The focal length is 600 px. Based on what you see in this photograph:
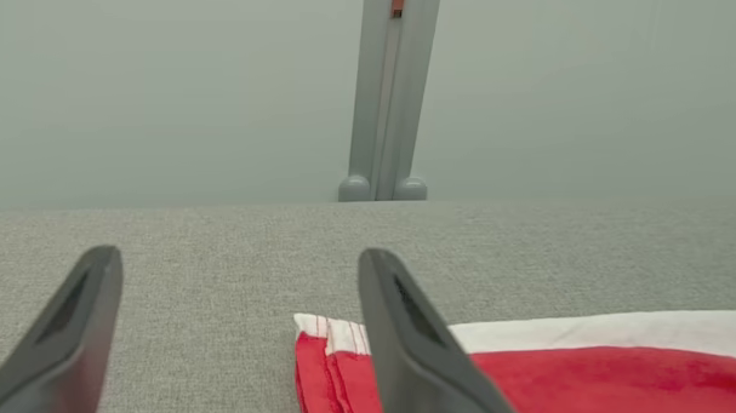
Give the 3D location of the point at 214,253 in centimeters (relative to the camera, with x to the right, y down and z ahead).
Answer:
(-9.4, 2.9, 35.8)

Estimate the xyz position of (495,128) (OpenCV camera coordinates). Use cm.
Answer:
(14.7, -9.3, 76.8)

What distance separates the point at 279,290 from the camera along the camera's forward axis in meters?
0.328

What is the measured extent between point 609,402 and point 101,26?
1.909 feet

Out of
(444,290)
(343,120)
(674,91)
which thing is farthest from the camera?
(674,91)

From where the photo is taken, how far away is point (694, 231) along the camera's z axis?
0.450 m

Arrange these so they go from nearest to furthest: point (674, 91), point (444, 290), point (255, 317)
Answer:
point (255, 317)
point (444, 290)
point (674, 91)

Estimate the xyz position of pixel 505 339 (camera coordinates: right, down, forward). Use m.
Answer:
(0.060, 0.061, 0.287)

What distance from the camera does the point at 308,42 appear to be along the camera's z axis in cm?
67.2

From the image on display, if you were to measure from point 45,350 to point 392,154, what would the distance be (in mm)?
698

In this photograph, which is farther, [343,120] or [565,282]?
[343,120]

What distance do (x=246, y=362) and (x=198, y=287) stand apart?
0.219 feet

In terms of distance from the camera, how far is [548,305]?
13.59 inches

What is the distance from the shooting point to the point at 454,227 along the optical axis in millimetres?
423

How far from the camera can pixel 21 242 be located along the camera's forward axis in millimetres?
350

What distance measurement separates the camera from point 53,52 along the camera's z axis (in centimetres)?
60.1

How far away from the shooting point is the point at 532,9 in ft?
2.313

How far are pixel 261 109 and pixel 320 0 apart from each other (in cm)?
13.6

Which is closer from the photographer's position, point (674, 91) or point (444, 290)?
point (444, 290)

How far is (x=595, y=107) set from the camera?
30.86 inches

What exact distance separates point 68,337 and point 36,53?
2.114ft

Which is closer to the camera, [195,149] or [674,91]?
[195,149]

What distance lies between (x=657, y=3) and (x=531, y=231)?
441 mm
